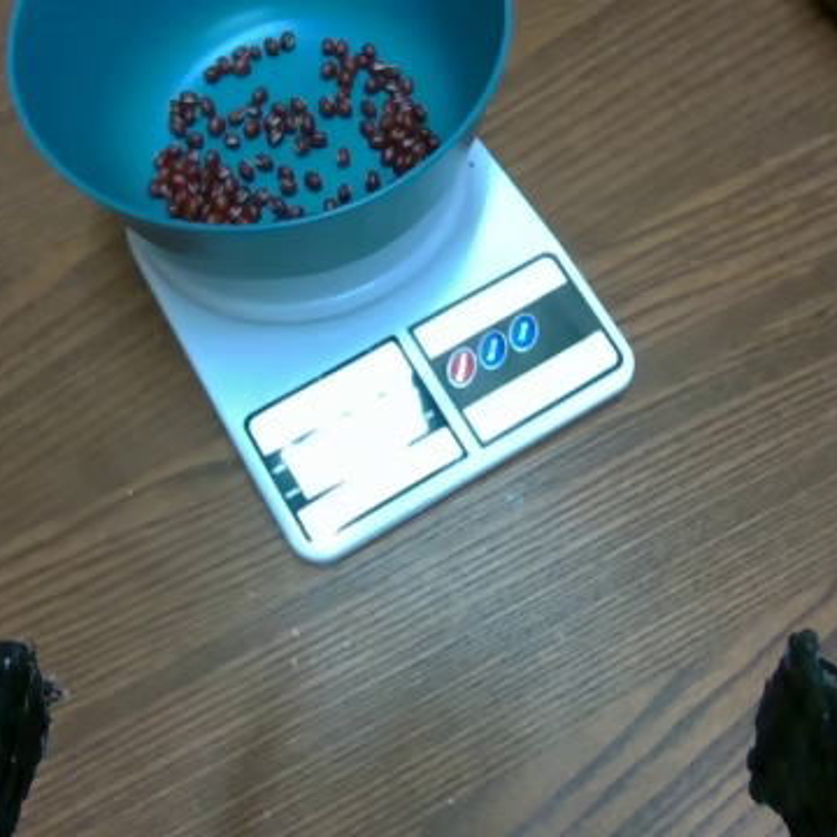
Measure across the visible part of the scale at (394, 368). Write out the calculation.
Physical span ≈ 15.1 cm
Opposite edges: (215, 405), (543, 225)
Span in the image = √((543 - 215)² + (405 - 225)²) = 374 px
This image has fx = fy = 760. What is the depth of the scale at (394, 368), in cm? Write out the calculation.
Depth = focal length · physical span / span in the image = 760 · 15.1 / 374 = 30.7 cm
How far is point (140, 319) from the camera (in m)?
0.327
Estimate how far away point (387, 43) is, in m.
0.317
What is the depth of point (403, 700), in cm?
27.1
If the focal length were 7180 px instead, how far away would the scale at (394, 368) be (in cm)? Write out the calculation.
Depth = focal length · physical span / span in the image = 7180 · 15.1 / 374 = 289.9 cm
